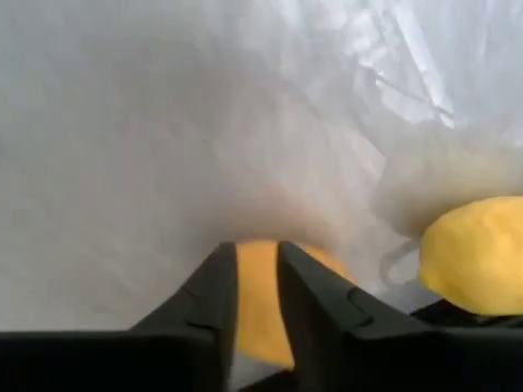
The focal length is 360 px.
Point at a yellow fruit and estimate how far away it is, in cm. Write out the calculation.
Location: (494, 246)
Edge pixels: (493, 198), (493, 314)
Span in the image = 314 - 198 = 116 px
True span: about 5.0 cm
Depth = focal length * true span / span in the image = 360 * 5.0 / 116 = 15.5 cm
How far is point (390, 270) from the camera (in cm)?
20.2
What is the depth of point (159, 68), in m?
0.14
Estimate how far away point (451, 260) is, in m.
0.15
